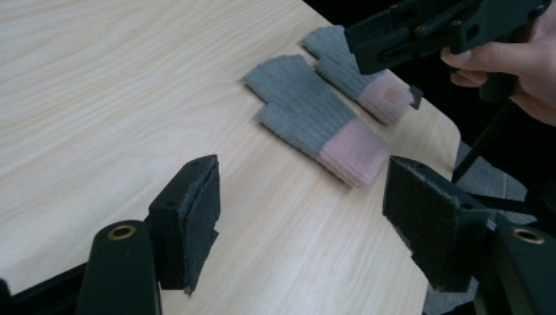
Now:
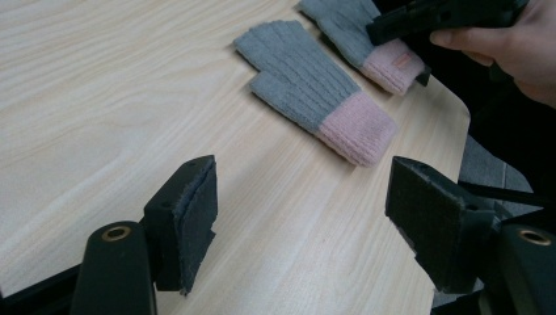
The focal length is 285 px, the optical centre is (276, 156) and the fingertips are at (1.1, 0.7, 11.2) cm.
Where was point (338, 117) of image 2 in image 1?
[336, 143]
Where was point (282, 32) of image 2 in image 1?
[287, 66]
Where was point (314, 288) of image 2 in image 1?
[316, 296]
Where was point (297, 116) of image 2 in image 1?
[300, 143]
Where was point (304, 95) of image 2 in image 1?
[306, 124]
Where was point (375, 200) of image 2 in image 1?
[371, 217]
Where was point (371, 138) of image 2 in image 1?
[366, 162]
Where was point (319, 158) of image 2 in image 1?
[320, 180]
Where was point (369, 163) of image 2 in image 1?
[363, 185]
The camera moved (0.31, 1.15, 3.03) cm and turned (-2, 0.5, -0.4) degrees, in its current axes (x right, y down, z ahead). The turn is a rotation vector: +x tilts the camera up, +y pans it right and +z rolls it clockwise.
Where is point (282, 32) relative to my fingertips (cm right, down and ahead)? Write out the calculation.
Match in image 1: (287, 66)
Lens distortion: small
With the camera's turn undone = (287, 66) rotated by (2, -0.5, 0.4) degrees = (285, 55)
Parallax in y = 55 - 32 = 23 px
Pixels from centre = 55 - 156 = -101 px
Depth = (focal length * move down - pixels from centre * move ahead) / parallax = (285 * 1.15 - (-101) * 3.03) / 23 = (327.75 - (-306.03)) / 23 = 633.78 / 23 = 27.6 cm
Right of the camera = (x - centre x) * depth / focal length = (282 - 276) * 27.6 / 285 = 0.6 cm
Down from the camera = (y - centre y) * depth / focal length = (32 - 156) * 27.6 / 285 = -12.0 cm
From the fingertips = (right, down, depth) - fingertips = (0.6, -12.0, 27.6) - (1.1, 0.7, 11.2) = (-0.5, -12.7, 16.4) cm
Would closing now pinch that exact spot? no
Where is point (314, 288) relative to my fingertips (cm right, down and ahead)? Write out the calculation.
Match in image 1: (316, 296)
Lens distortion: small
With the camera's turn undone = (316, 296) rotated by (2, -0.5, 0.4) degrees = (312, 284)
Parallax in y = 284 - 288 = -4 px, too small to triangulate
Estimated depth ≈ 17.6 cm
Right of the camera = (x - centre x) * depth / focal length = (314 - 276) * 17.6 / 285 = 2.3 cm
Down from the camera = (y - centre y) * depth / focal length = (288 - 156) * 17.6 / 285 = 8.2 cm
From the fingertips = (right, down, depth) - fingertips = (2.3, 8.2, 17.6) - (1.1, 0.7, 11.2) = (1.2, 7.5, 6.4) cm
Would closing now pinch that exact spot? no
